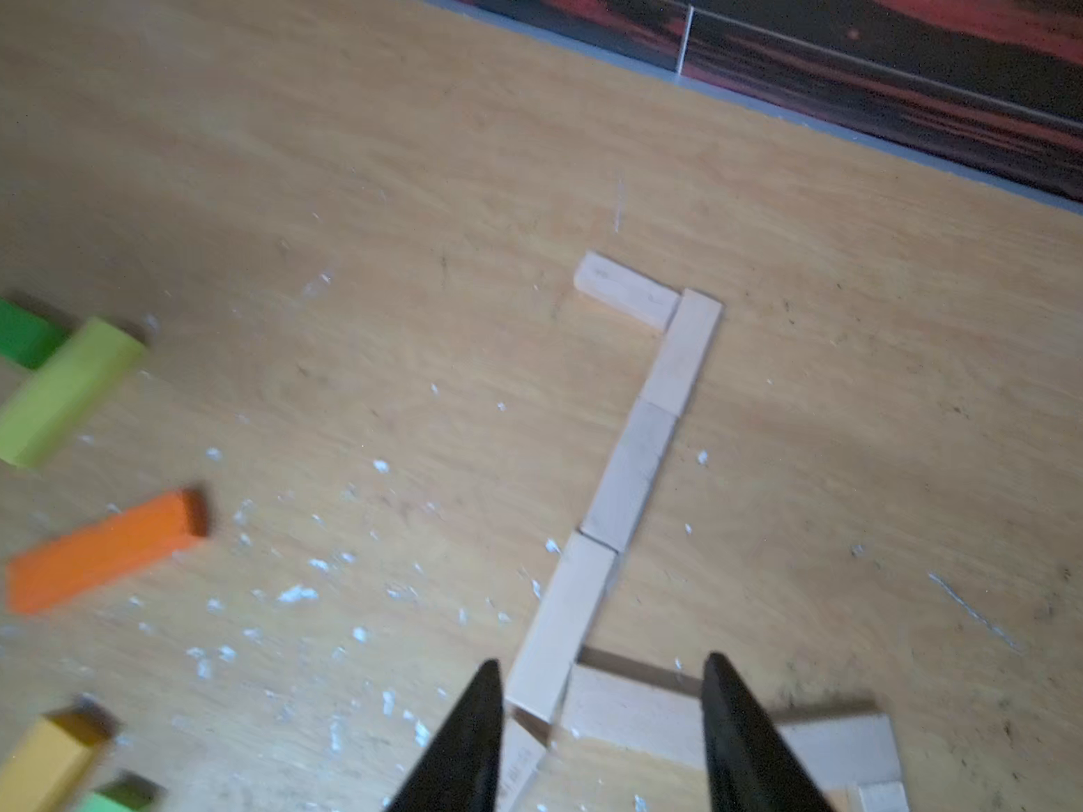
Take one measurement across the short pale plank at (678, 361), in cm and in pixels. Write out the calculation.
Actual size: about 8.8 cm
Edge pixels: (659, 407), (707, 296)
Size in the image = sqrt((707 - 659)^2 + (407 - 296)^2) = 121 px
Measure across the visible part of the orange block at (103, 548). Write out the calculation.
Actual size: about 3.1 cm
Edge pixels: (94, 525), (116, 578)
Size in the image = sqrt((116 - 94)^2 + (578 - 525)^2) = 57 px
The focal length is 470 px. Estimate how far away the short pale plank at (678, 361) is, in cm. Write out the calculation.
Distance from the camera = focal length * actual size / size in the image = 470 * 8.8 / 121 = 34.2 cm
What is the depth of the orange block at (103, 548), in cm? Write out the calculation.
Distance from the camera = focal length * actual size / size in the image = 470 * 3.1 / 57 = 25.6 cm
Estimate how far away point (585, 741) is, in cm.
25.5
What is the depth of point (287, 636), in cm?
26.2
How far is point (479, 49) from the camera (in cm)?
42.8
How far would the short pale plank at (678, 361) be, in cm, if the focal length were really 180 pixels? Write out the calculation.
Distance from the camera = focal length * actual size / size in the image = 180 * 8.8 / 121 = 13.1 cm
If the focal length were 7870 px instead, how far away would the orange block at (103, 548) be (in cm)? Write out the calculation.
Distance from the camera = focal length * actual size / size in the image = 7870 * 3.1 / 57 = 428.0 cm
